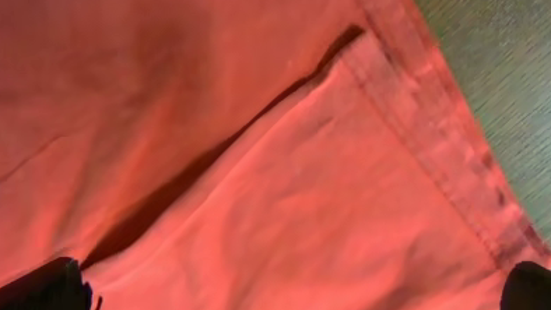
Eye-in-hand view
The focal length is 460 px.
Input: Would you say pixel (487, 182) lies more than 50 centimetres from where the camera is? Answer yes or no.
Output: No.
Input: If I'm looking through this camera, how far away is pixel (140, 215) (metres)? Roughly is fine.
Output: 0.28
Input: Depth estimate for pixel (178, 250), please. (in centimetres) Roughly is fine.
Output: 28
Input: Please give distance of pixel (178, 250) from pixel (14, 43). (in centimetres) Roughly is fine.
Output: 16
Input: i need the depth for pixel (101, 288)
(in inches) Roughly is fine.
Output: 12
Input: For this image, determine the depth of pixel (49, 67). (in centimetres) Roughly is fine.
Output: 27
